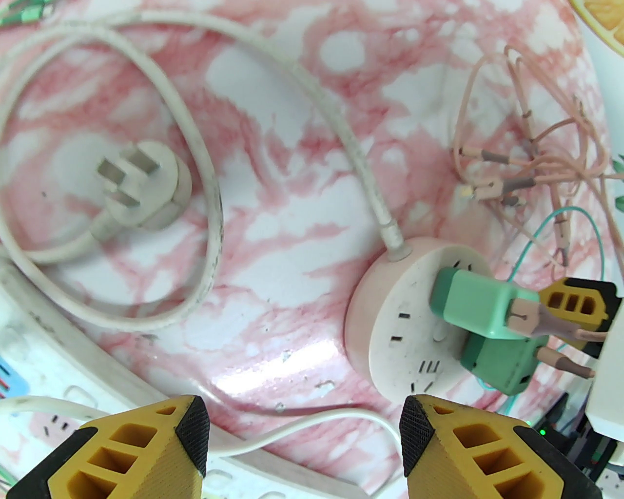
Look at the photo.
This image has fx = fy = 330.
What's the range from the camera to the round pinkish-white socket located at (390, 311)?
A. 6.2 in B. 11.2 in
A
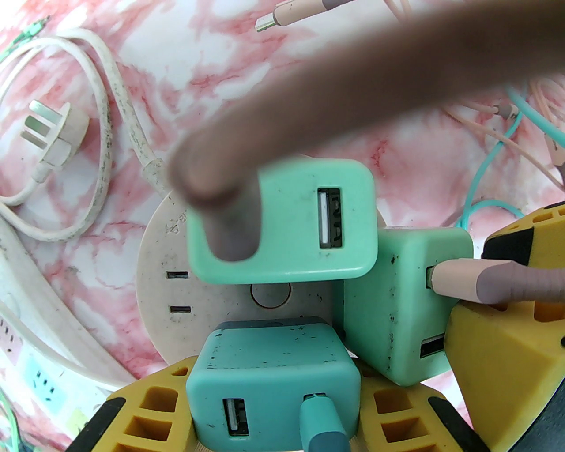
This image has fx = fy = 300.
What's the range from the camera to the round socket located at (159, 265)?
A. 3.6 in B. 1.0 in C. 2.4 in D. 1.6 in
A
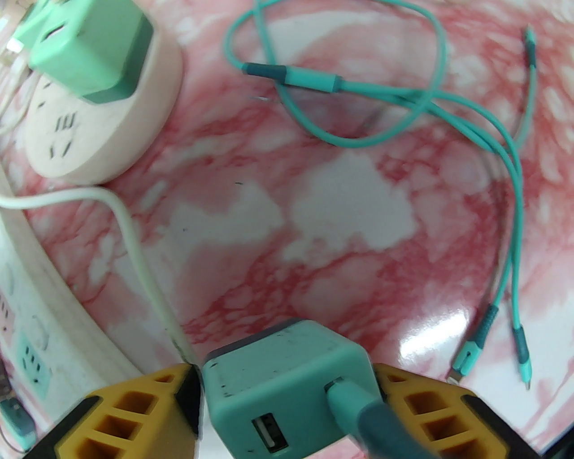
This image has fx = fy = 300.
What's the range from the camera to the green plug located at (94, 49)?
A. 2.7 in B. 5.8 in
A
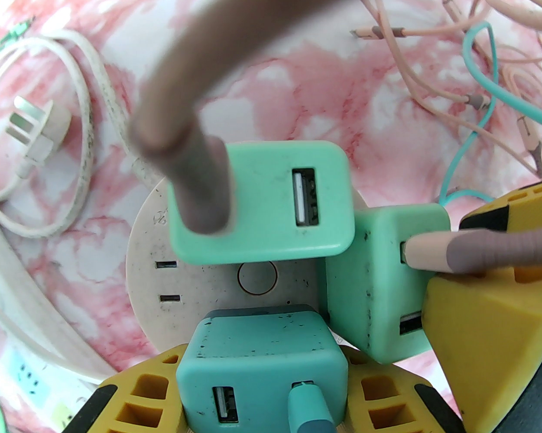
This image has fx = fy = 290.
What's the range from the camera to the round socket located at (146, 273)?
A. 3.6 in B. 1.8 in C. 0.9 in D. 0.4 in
A
